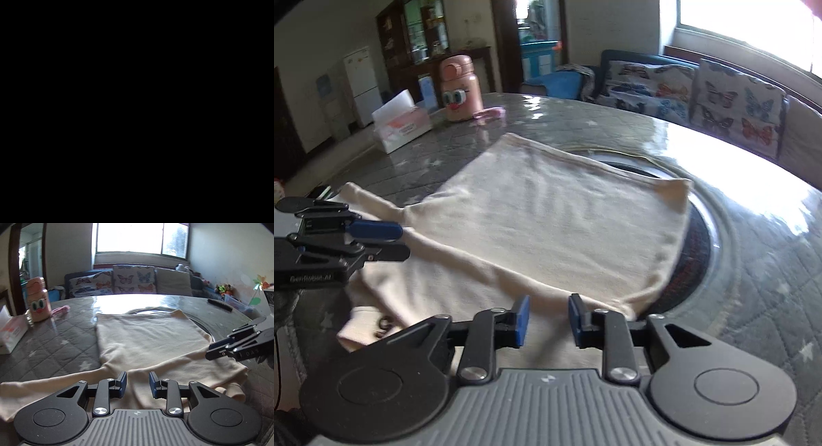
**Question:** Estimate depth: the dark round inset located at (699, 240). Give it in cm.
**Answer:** 22.6 cm

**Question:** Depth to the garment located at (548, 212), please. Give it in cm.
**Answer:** 26.3 cm

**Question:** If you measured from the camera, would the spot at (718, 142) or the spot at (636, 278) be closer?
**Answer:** The spot at (636, 278)

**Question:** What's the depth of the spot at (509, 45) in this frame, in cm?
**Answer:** 206.4 cm

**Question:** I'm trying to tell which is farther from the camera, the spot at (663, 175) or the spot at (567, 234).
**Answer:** The spot at (663, 175)

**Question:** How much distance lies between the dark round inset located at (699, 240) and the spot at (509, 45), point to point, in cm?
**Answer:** 278.1 cm

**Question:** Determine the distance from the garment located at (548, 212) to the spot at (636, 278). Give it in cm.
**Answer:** 11.3 cm

